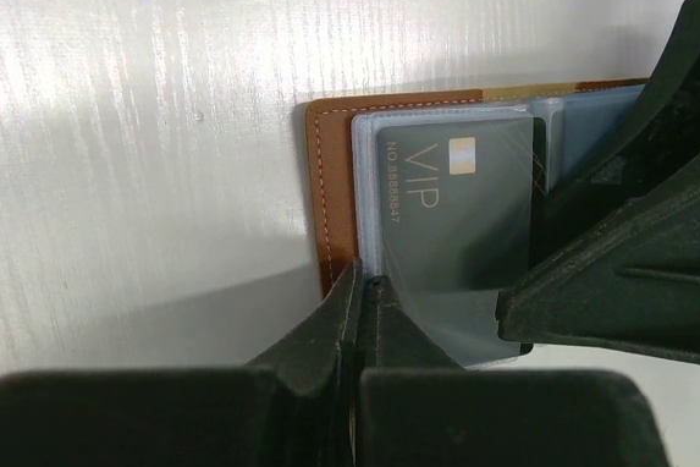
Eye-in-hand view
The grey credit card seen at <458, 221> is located 34 millimetres from the end effector's fingertips.
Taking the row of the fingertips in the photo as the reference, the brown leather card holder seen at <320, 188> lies above it.
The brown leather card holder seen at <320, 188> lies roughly 34 millimetres from the fingertips.
